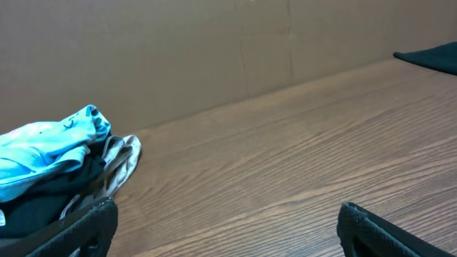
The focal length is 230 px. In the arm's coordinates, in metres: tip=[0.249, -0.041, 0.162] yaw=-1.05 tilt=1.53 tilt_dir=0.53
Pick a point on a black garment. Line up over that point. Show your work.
Black garment: pixel (32, 210)
Where the gripper would land: below the picture
Offset right in the picture ≈ -0.233 m
Offset up in the picture ≈ 0.109 m
Picture right, in the arm's axes = (cos(yaw), sin(yaw)) = (cos(-1.05), sin(-1.05)) = (0.498, -0.867)
Picture up, in the arm's axes = (-sin(yaw), cos(yaw)) = (0.867, 0.498)
Move = offset right × picture right + offset up × picture up = -0.233 × (0.498, -0.867) + 0.109 × (0.867, 0.498) = (-0.022, 0.256) m
New position = tip + move = (0.249, -0.041) + (-0.022, 0.256) = (0.227, 0.215) m
Distance to move = √((-0.022)² + 0.256²) = 0.257 m
Already lined up (within 0.02 m)? 0.257 ≥ 0.02, so no
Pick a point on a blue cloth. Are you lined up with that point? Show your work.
Blue cloth: pixel (43, 147)
Where the gripper would land: below the picture
Offset right in the picture ≈ -0.244 m
Offset up in the picture ≈ 0.174 m
Picture right, in the arm's axes = (cos(yaw), sin(yaw)) = (cos(-1.05), sin(-1.05)) = (0.498, -0.867)
Picture up, in the arm's axes = (-sin(yaw), cos(yaw)) = (0.867, 0.498)
Move = offset right × picture right + offset up × picture up = -0.244 × (0.498, -0.867) + 0.174 × (0.867, 0.498) = (0.029, 0.298) m
New position = tip + move = (0.249, -0.041) + (0.029, 0.298) = (0.278, 0.257) m
Distance to move = √(0.029² + 0.298²) = 0.299 m
Lined up (within 0.02 m)? 0.299 ≥ 0.02, so no
